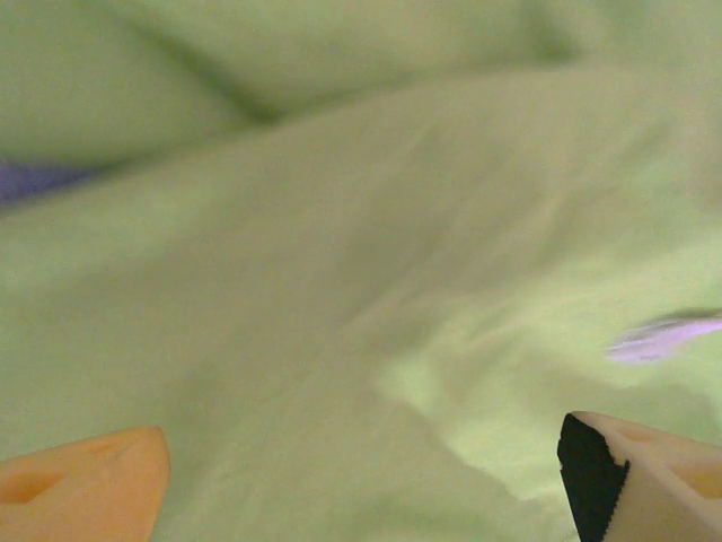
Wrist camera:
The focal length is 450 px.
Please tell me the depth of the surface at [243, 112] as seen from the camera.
140 mm
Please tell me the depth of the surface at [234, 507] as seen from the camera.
182 mm
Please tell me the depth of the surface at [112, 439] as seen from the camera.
82 mm
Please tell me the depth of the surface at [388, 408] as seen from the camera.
196 mm
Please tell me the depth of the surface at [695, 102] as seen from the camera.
204 mm
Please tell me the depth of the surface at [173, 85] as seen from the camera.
131 mm
